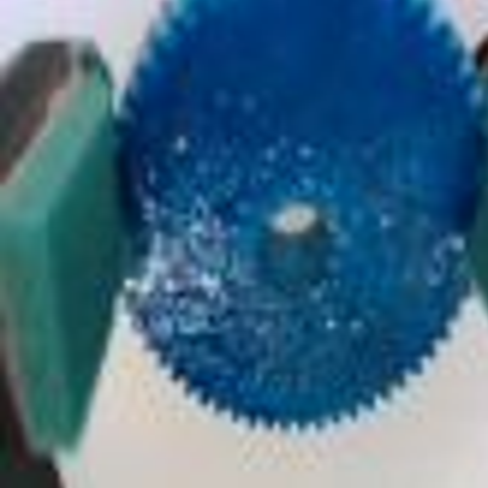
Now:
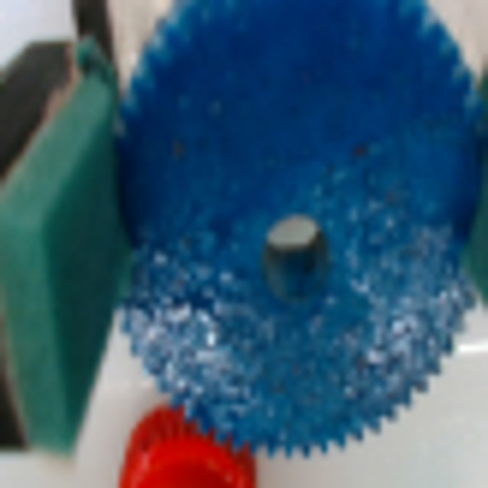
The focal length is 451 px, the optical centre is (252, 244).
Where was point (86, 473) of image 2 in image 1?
out of view
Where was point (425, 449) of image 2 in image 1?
out of view
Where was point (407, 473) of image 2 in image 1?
out of view
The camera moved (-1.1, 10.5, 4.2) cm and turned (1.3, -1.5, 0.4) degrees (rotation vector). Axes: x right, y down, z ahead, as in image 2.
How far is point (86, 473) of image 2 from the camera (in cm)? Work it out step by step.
In image 1: out of view, so can't triangulate
Estimated depth ≈ 38.5 cm
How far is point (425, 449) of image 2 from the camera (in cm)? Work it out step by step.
In image 1: out of view, so can't triangulate
Estimated depth ≈ 38.5 cm
